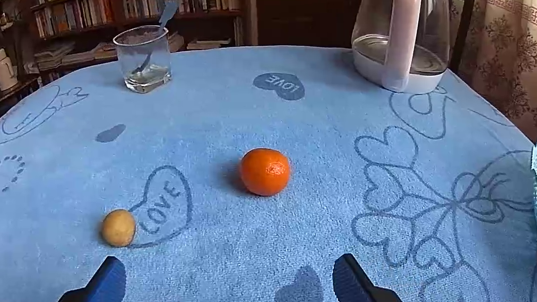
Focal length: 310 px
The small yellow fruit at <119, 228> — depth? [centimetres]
19.9 centimetres

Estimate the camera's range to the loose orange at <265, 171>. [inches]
8.8 inches

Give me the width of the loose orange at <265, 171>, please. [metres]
0.039 metres

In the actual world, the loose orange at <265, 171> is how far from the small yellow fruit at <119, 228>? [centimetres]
11.1 centimetres

